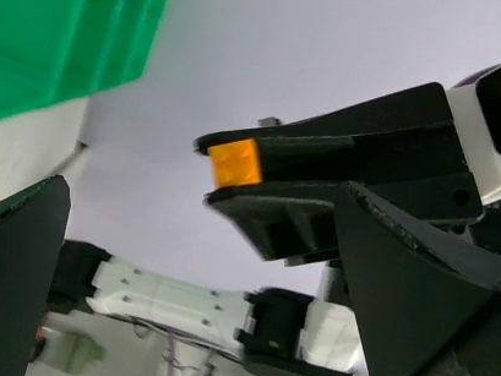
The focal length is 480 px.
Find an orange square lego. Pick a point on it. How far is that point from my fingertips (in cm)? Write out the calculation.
Where the fingertips would meet: pixel (199, 186), depth ≈ 14.9 cm
Orange square lego: pixel (235, 159), depth ≈ 18.2 cm
Forward = object depth - fingertip depth = 18.2 - 14.9 = 3.3 cm
Right of the fingertips ≈ 1.2 cm
Down from the fingertips ≈ -0.6 cm
Total distance = √(forward² + right² + down²) = √(3.3² + 1.2² + (-0.6)²) = 3.6 cm
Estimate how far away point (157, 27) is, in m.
0.745
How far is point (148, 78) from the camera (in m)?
0.837
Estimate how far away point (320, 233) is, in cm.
22.5
